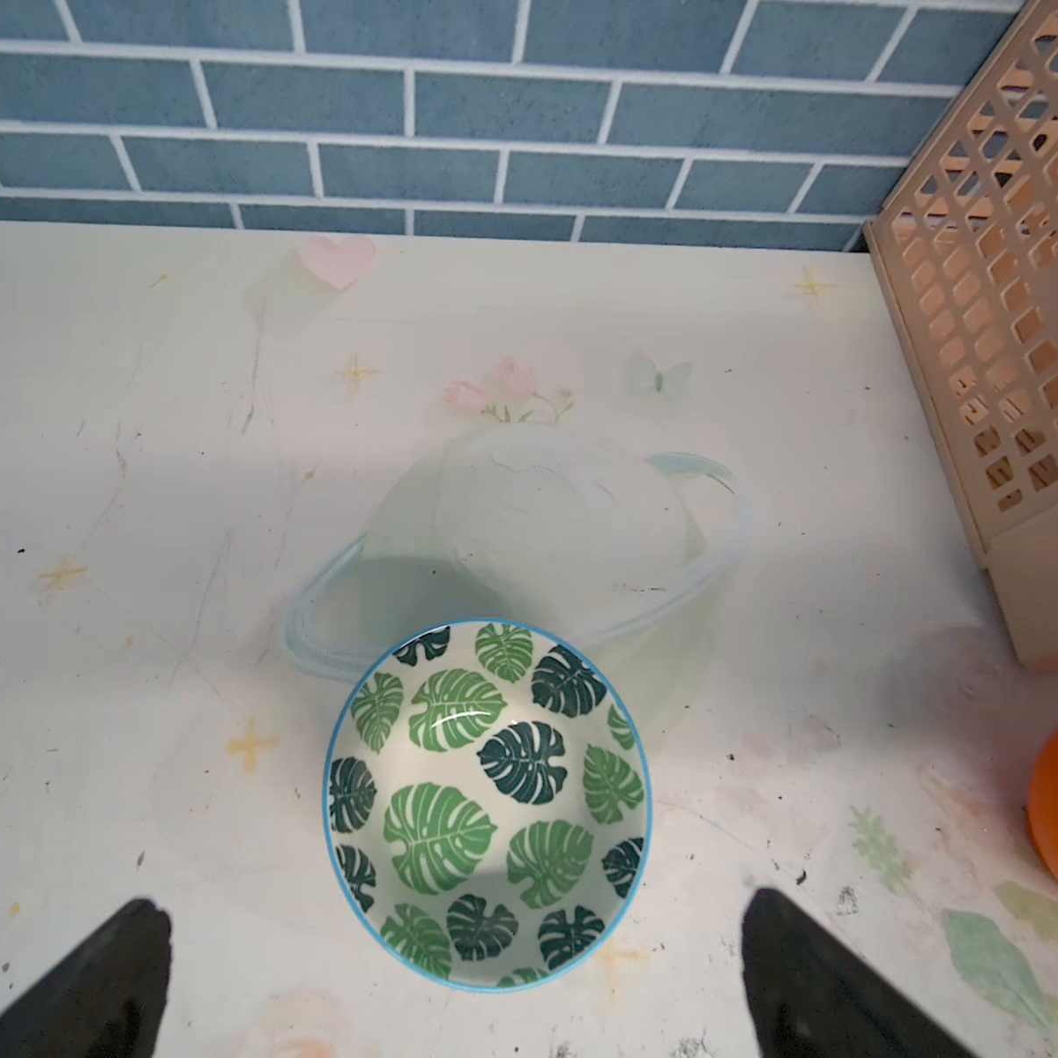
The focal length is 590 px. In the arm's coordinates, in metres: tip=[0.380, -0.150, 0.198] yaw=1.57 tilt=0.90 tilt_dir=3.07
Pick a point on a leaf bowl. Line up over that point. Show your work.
Leaf bowl: pixel (485, 807)
Where the gripper would land: (419, 865)
Gap right in the image ≈ 0.029 m
Gap up in the image ≈ 0.022 m
Image right, in the arm's axes = (cos(yaw), sin(yaw)) = (cos(1.57), sin(1.57)) = (0.001, 1.000)
Image up, in the arm's axes = (-sin(yaw), cos(yaw)) = (-1.000, 0.001)
Move = gap right × image right + gap up × image up = 0.029 × (0.001, 1.000) + 0.022 × (-1.000, 0.001) = (-0.022, 0.029) m
New position = tip + move = (0.380, -0.150) + (-0.022, 0.029) = (0.358, -0.121) m
Length of the move = √((-0.022)² + 0.029²) = 0.036 m
Lined up already (within 0.02 m)? 0.036 ≥ 0.02, so no
